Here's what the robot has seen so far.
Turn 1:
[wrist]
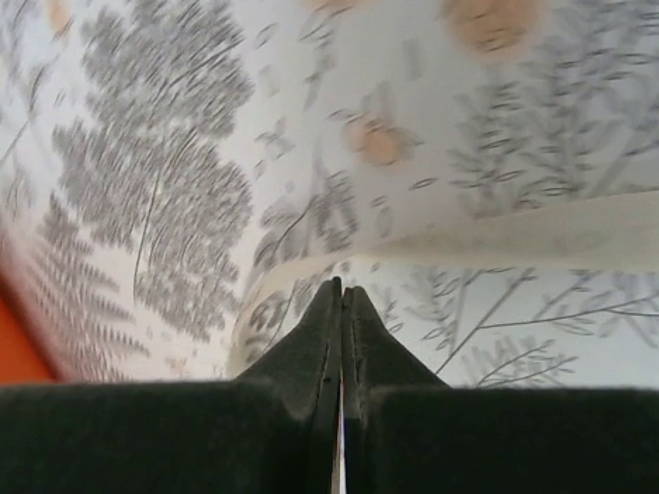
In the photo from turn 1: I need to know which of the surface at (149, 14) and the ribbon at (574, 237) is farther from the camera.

the surface at (149, 14)

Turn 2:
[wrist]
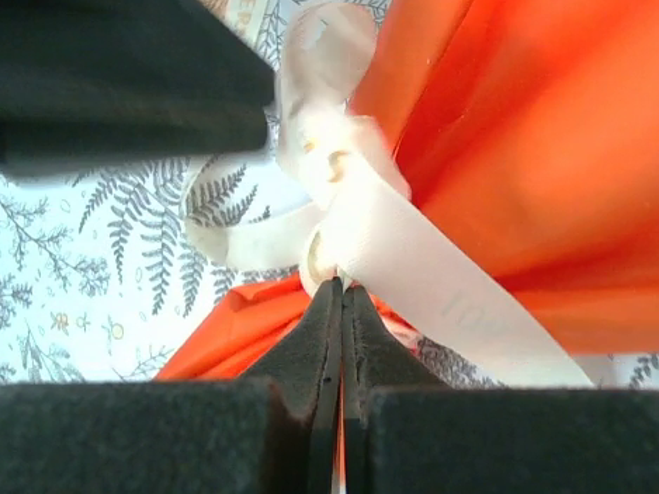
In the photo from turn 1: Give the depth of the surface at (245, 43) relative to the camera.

approximately 15.0 centimetres

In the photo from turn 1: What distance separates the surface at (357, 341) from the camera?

approximately 10.1 centimetres

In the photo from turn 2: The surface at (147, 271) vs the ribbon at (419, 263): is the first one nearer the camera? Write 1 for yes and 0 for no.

0

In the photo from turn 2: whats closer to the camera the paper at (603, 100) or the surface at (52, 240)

the paper at (603, 100)

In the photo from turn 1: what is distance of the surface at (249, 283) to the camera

approximately 20.2 centimetres

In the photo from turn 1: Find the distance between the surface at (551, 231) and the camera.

approximately 12.5 centimetres

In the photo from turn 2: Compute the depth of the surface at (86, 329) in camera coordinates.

approximately 31.5 centimetres

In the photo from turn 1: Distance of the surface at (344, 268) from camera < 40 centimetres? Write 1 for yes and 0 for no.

1

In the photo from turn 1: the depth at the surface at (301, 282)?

approximately 18.5 centimetres

